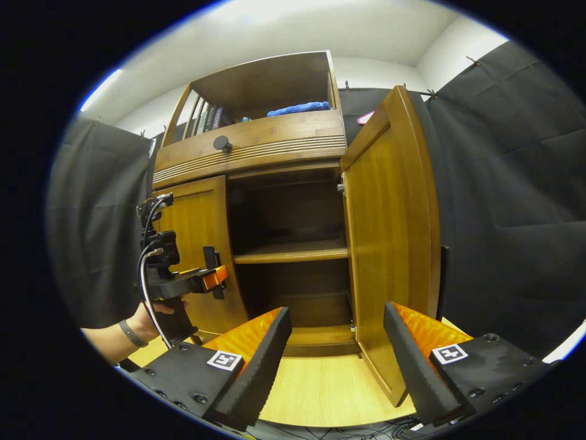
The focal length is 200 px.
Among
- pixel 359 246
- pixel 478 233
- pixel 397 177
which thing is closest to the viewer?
pixel 397 177

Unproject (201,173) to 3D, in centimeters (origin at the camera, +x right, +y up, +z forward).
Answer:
(-24.4, 13.5, 46.2)

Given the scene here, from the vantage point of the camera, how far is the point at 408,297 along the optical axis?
0.147m

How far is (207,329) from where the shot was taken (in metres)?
0.484

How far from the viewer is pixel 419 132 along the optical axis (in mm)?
114

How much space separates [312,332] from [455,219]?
3.397 feet

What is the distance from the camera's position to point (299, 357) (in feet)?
1.645

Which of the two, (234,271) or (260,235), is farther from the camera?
(260,235)

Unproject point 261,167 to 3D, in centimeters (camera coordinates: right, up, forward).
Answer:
(-8.0, 14.2, 45.7)

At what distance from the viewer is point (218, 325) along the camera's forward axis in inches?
18.66

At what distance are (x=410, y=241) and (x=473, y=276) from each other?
110.2 cm

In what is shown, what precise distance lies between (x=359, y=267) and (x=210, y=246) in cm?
33.4

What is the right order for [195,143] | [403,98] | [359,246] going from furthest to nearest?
1. [195,143]
2. [359,246]
3. [403,98]

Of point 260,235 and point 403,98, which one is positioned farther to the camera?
point 260,235

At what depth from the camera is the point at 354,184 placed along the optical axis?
1.097 feet

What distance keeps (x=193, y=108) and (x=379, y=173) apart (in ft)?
3.077

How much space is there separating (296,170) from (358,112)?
89.4 centimetres

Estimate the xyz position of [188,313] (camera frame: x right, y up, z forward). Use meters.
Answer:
(-0.348, -0.320, 0.490)

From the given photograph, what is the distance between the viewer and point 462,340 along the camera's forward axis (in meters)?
0.054

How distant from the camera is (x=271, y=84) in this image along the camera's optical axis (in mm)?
616

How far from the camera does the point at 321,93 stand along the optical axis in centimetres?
64.2

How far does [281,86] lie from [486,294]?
1.551 metres

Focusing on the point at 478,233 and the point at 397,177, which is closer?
the point at 397,177
